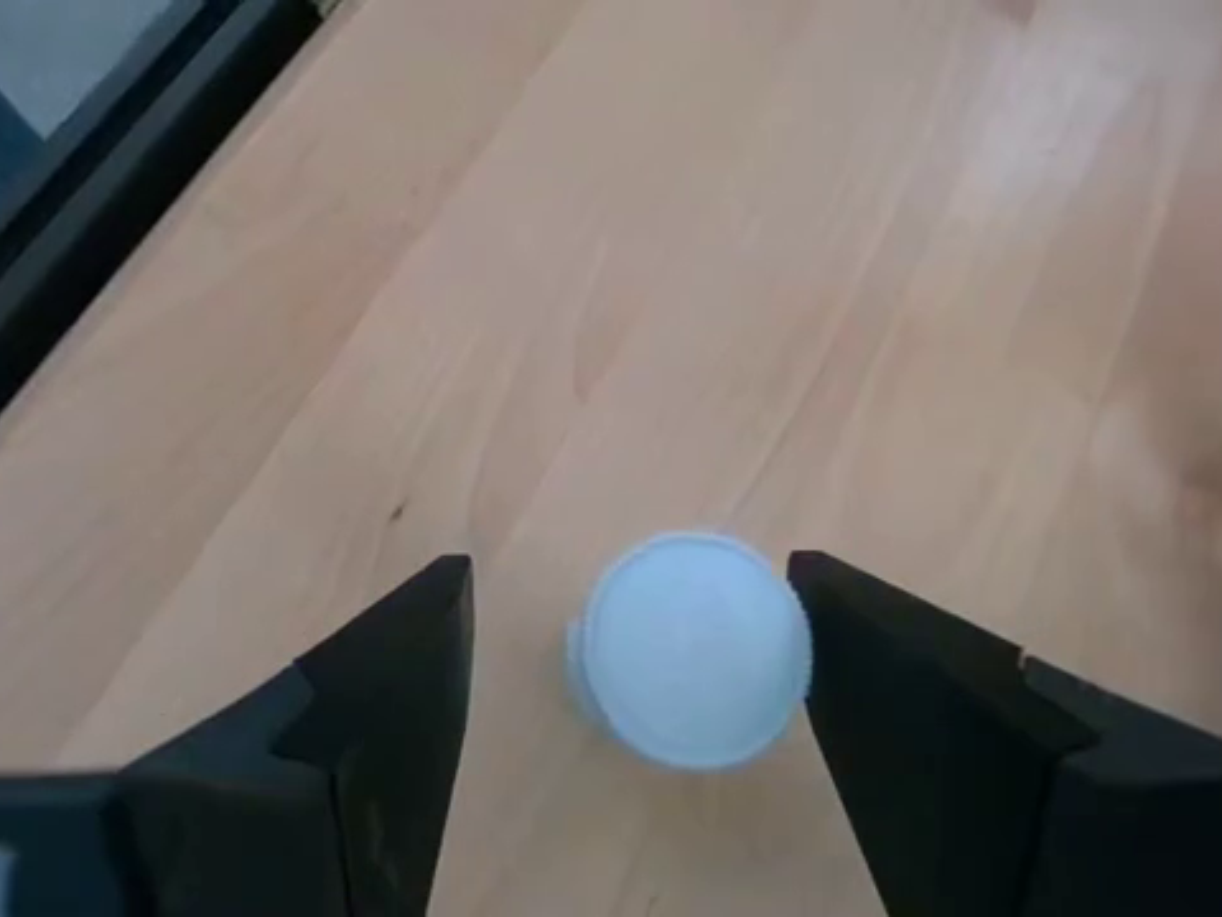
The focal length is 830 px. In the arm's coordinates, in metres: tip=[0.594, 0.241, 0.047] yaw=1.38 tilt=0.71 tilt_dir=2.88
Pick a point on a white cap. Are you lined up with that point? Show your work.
White cap: at (688, 645)
Spot straight below the gripper: (644, 595)
Offset right in the picture ≈ 0.003 m
Offset up in the picture ≈ -0.009 m
Picture right, in the arm's axes = (cos(yaw), sin(yaw)) = (cos(1.38), sin(1.38)) = (0.190, 0.982)
Picture up, in the arm's axes = (-sin(yaw), cos(yaw)) = (-0.982, 0.190)
Move = offset right × picture right + offset up × picture up = 0.003 × (0.190, 0.982) + (-0.009) × (-0.982, 0.190) = (0.009, 0.001) m
Target = tip + move = (0.594, 0.241) + (0.009, 0.001) = (0.603, 0.242) m
Length of the move = √(0.009² + 0.001²) = 0.009 m
Lined up (within 0.02 m)? 0.009 < 0.02, so yes
